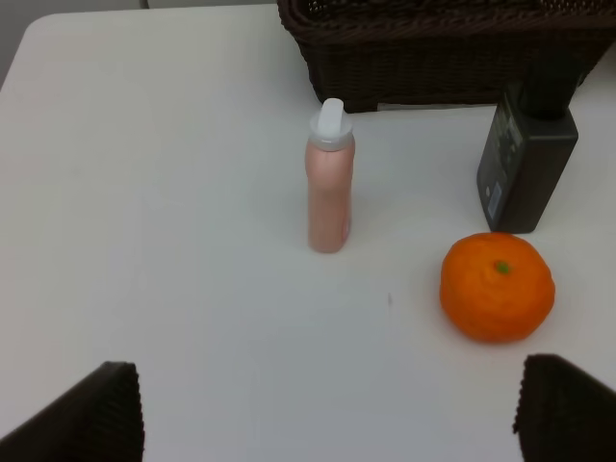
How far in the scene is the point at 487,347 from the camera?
38.6 cm

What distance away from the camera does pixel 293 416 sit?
0.360 metres

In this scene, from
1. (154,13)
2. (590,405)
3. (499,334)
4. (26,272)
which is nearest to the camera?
(590,405)

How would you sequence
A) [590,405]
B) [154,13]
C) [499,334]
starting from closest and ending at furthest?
[590,405], [499,334], [154,13]

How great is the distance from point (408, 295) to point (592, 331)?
12.3cm

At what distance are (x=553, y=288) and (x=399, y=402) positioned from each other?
4.71 inches

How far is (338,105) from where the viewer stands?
0.362 m

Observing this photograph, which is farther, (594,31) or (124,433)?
(594,31)

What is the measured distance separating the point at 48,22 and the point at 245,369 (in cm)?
44.1

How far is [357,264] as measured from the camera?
42.8 centimetres

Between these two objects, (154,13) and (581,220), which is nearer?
(581,220)

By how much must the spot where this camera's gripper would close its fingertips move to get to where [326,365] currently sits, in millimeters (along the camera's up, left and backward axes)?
(-54, -6, -256)

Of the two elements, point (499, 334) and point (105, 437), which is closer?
point (105, 437)

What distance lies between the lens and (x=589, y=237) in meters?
0.442

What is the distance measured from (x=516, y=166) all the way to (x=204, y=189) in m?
0.237

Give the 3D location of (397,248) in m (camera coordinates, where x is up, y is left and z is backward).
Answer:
(-0.010, -0.064, -0.436)

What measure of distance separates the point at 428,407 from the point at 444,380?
2.1 cm

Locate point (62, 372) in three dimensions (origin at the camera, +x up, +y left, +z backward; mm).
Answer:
(-88, 160, -378)

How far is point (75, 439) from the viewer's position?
92mm

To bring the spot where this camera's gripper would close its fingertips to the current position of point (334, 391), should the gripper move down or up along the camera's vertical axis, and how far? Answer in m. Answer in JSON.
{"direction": "down", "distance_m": 0.068}

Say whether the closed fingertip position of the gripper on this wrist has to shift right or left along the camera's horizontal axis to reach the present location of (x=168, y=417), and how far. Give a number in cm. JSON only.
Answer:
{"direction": "left", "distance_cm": 9.1}

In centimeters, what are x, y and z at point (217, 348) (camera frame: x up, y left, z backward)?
(-7.5, 6.3, -38.7)

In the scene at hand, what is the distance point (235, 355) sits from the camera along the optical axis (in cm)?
38.4

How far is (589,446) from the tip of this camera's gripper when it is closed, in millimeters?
50

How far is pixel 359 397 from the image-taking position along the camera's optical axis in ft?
1.204

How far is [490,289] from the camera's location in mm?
356

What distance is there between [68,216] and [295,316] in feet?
0.645
